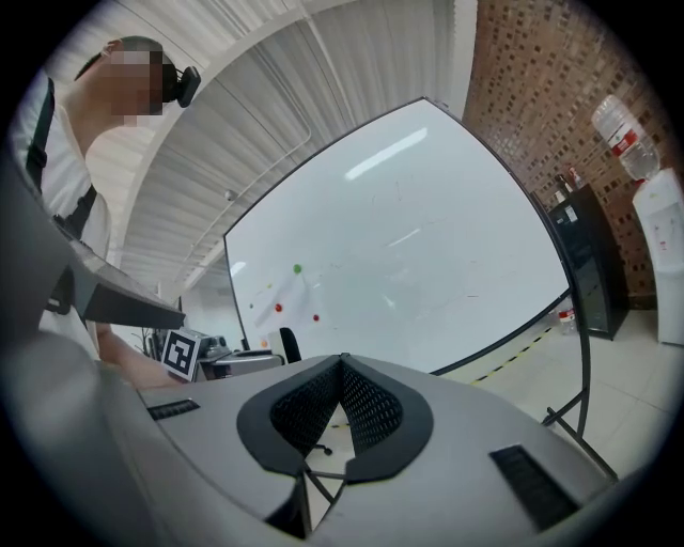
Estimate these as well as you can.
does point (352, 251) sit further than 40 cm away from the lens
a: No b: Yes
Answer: b
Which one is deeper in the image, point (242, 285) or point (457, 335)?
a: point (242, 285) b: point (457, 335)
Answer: a
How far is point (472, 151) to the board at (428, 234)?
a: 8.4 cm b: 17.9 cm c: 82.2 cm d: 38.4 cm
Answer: d
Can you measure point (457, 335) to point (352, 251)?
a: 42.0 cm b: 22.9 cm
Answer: a
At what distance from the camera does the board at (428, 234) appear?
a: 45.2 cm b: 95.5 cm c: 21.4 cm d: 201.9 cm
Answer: a
